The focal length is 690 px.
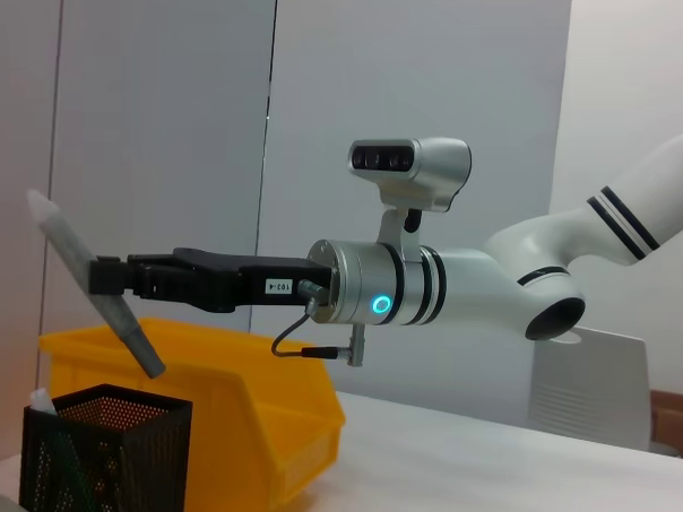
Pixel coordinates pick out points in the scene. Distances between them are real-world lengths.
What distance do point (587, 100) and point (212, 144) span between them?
1.989m

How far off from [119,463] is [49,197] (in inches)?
12.72

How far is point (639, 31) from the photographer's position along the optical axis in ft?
8.056

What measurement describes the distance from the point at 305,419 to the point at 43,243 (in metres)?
0.285

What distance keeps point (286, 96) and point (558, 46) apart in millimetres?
372

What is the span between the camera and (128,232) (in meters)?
0.731

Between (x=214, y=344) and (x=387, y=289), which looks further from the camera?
(x=214, y=344)

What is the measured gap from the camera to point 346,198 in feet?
3.211

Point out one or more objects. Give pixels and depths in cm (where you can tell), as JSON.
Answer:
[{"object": "bin", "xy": [257, 401]}, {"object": "holder", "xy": [107, 459], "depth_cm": 38.4}]

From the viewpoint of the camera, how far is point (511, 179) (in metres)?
0.931

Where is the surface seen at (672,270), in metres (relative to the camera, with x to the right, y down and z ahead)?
(1.173, 0.052, 2.493)

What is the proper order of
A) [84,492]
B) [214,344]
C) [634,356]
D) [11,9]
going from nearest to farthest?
[84,492]
[11,9]
[214,344]
[634,356]

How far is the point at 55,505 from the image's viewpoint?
0.397 m

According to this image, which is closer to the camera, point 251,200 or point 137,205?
point 137,205

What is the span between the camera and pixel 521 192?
0.929m

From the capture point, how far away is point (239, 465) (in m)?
0.497

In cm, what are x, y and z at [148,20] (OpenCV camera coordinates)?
(-20.3, -24.8, 72.8)

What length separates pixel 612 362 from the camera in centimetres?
173.9
